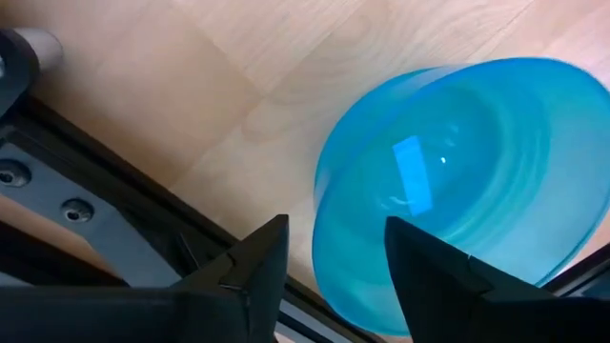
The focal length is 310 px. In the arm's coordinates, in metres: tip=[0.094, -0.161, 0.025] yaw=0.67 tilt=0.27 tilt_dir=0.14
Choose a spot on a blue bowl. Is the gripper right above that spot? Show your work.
Blue bowl: at (464, 151)
Going straight down, the gripper lands at: (310, 178)
Offset right in the image ≈ 0.068 m
Offset up in the image ≈ 0.012 m
Image right, in the arm's axes = (cos(yaw), sin(yaw)) = (cos(0.67), sin(0.67)) = (0.784, 0.621)
Image up, in the arm's axes = (-sin(yaw), cos(yaw)) = (-0.621, 0.784)
Move = offset right · image right + offset up · image up = 0.068 · (0.784, 0.621) + 0.012 · (-0.621, 0.784) = (0.046, 0.052) m
New position = tip + move = (0.094, -0.161) + (0.046, 0.052) = (0.140, -0.109) m
Distance to move = √(0.046² + 0.052²) = 0.069 m
Lined up (within 0.02 m)? 0.069 ≥ 0.02, so no
